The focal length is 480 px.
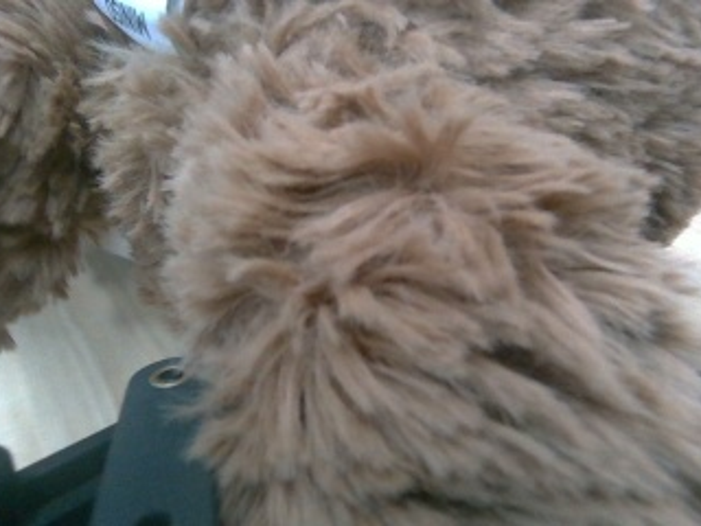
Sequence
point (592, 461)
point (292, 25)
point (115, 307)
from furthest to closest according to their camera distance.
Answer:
1. point (115, 307)
2. point (292, 25)
3. point (592, 461)

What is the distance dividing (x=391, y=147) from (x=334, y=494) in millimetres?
46

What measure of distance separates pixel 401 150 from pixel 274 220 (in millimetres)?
21

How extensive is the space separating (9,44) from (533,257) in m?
0.117

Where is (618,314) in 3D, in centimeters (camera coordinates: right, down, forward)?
(3.6, 0.7, 6.2)

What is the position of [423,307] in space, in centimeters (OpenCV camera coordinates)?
(0.9, 0.6, 6.1)

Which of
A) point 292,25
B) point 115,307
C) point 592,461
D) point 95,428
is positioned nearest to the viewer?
point 592,461

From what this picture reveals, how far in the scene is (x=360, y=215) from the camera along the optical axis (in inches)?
2.62

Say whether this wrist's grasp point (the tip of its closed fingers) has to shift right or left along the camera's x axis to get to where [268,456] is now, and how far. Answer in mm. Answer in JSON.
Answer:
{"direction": "left", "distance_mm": 23}

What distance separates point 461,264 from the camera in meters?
0.061

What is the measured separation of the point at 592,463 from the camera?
0.179 ft

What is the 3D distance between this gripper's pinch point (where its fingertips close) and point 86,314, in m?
0.160

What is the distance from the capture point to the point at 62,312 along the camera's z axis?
21.4 cm

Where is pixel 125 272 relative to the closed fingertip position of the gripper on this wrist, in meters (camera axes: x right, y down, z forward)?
(-0.114, -0.002, 0.106)

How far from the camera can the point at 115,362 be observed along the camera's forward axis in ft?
0.614

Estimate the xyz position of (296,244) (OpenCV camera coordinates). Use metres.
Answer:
(-0.007, -0.003, 0.066)

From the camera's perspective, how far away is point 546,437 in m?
0.056

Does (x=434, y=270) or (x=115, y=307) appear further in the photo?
(x=115, y=307)

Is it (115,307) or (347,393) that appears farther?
(115,307)

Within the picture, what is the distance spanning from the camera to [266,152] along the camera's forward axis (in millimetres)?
69

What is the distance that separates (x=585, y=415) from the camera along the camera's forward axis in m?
0.057

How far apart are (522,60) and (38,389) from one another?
204mm

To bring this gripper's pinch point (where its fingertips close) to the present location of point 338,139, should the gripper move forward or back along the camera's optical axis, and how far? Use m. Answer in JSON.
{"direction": "back", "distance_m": 0.043}

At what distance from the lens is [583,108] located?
83 millimetres
